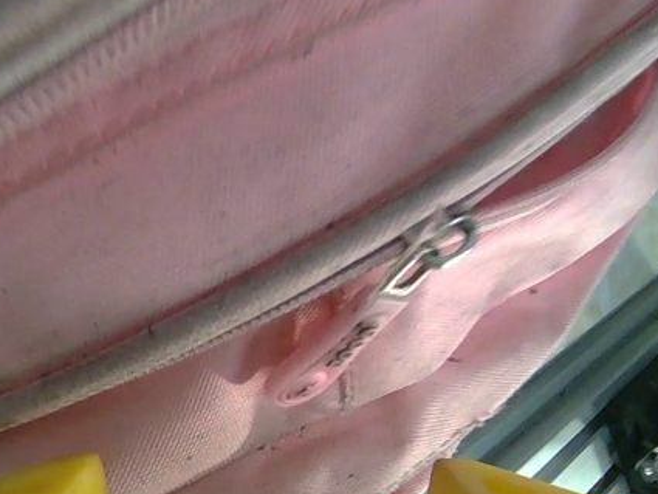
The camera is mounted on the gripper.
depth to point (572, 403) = 335 mm
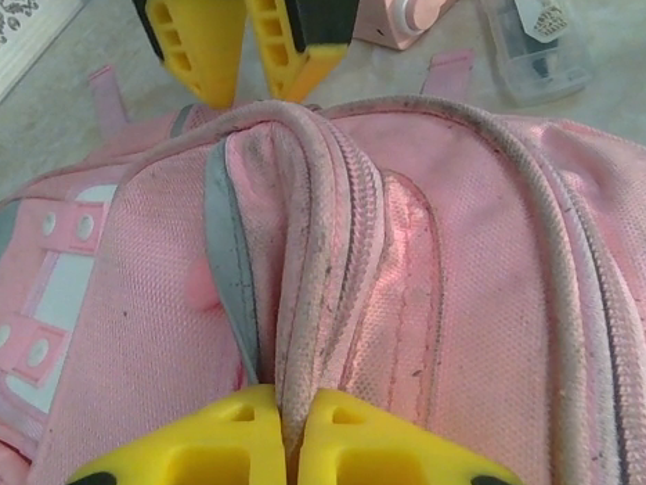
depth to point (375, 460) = 74 mm
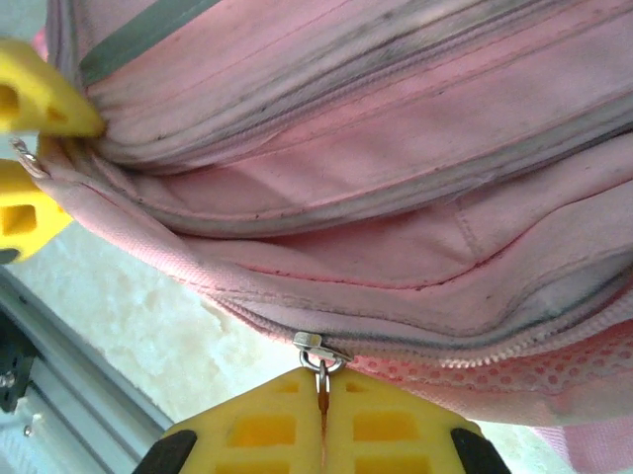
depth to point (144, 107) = 145 mm
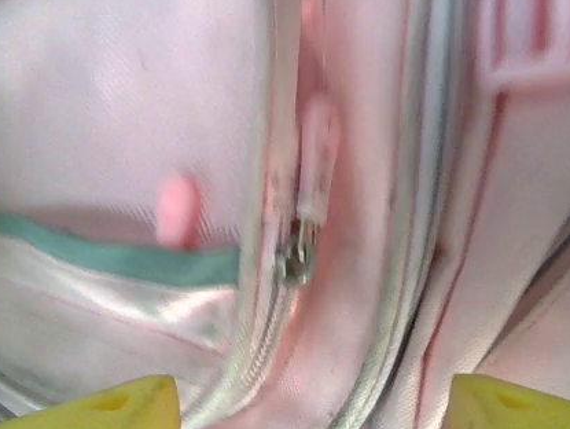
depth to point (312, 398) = 146 mm
